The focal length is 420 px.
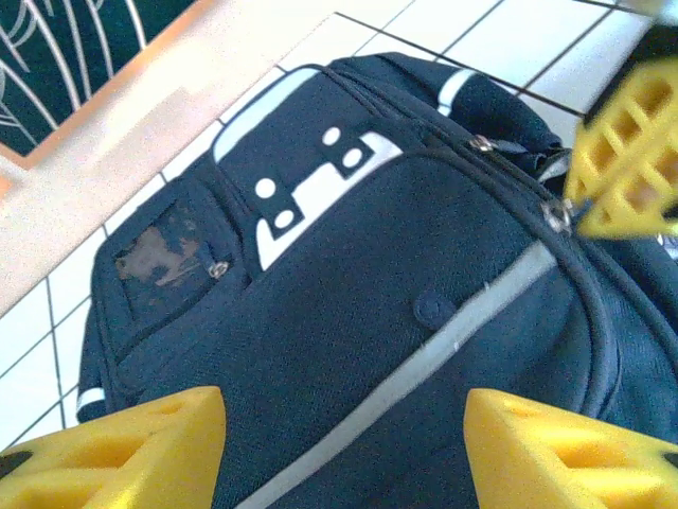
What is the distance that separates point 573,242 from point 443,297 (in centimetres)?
5.7

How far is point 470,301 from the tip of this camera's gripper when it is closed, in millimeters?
92

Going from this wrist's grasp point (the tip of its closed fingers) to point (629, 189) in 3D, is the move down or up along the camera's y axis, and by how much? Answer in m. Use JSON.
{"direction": "up", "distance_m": 0.057}

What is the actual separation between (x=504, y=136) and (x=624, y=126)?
13.0cm

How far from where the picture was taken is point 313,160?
294 mm

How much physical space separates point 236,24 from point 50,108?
220mm

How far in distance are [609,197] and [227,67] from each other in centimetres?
46.8

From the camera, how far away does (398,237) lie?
0.658 feet

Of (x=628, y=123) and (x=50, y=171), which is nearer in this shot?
(x=628, y=123)

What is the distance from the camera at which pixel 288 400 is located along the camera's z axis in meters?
0.19

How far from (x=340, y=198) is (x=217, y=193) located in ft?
0.45

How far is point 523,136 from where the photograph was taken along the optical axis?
25.8cm

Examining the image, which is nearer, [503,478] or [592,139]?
[503,478]

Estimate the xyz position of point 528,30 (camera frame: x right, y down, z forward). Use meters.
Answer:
(0.168, -0.199, 0.364)

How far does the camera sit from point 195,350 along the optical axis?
235 millimetres

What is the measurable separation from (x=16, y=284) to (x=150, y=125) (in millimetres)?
265

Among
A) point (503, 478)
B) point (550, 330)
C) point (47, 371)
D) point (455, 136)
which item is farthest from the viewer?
point (47, 371)

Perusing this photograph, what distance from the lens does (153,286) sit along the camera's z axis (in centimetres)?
31.7

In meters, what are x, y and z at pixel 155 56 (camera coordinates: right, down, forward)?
(-0.199, -0.219, 0.455)

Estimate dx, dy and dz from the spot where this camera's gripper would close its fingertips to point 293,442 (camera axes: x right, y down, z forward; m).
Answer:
(-0.020, 0.045, 0.084)

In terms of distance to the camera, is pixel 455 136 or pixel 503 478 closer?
pixel 503 478

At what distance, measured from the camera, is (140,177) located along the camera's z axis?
52.5cm

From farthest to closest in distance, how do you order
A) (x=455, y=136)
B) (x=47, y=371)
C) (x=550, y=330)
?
1. (x=47, y=371)
2. (x=455, y=136)
3. (x=550, y=330)

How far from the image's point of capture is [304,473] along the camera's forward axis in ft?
0.57

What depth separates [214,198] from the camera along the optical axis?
12.91 inches

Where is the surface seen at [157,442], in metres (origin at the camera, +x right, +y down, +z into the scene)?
(-0.029, 0.030, 0.067)

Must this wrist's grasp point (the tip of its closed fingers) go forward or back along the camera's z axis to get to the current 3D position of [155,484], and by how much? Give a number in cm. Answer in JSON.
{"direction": "back", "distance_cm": 3.5}
